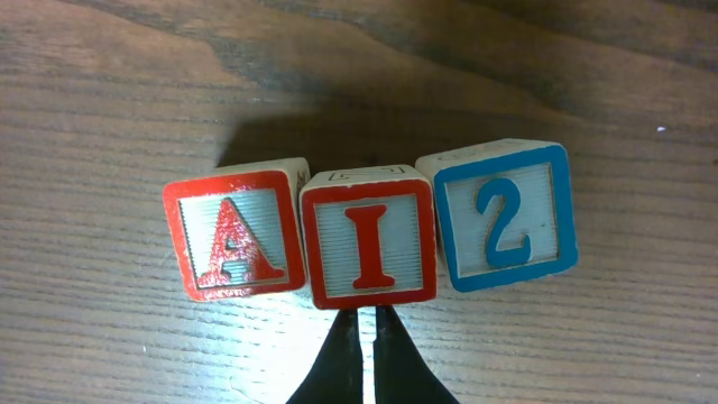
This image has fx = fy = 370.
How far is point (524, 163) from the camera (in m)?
0.079
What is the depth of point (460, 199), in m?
0.080
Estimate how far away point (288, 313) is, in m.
0.119
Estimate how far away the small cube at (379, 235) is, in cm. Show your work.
Real size ≈ 2.9 cm
Edge pixels: (305, 243), (434, 230)
Size in pixels = √((434 - 305)² + (243 - 230)²) = 130 px
Distance from the camera = focal length × real size / size in pixels = 370 × 2.9 / 130 = 8.3 cm
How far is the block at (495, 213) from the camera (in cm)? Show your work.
Real size ≈ 3.0 cm
Edge pixels: (440, 225), (572, 197)
Size in pixels = √((572 - 440)² + (225 - 197)²) = 135 px
Distance from the camera = focal length × real size / size in pixels = 370 × 3.0 / 135 = 8.2 cm
